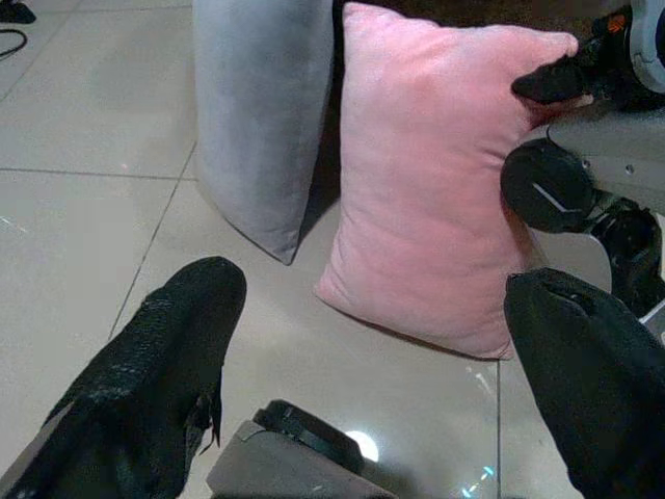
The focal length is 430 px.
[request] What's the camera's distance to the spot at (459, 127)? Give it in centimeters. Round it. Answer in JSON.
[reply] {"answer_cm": 41}
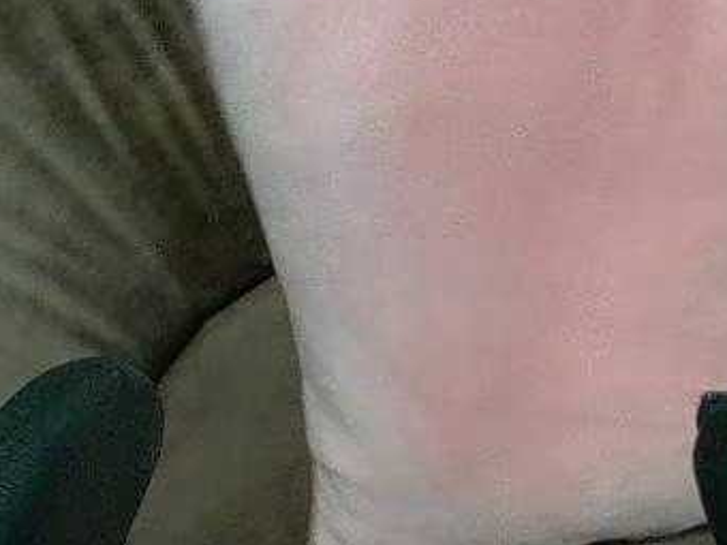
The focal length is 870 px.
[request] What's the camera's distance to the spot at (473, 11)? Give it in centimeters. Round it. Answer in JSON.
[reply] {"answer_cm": 39}
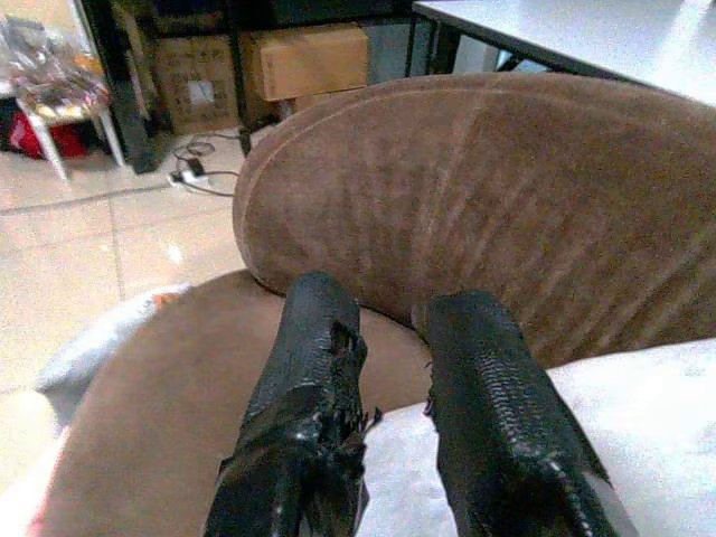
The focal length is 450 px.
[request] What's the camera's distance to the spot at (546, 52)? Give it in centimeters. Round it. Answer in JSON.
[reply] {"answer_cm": 63}
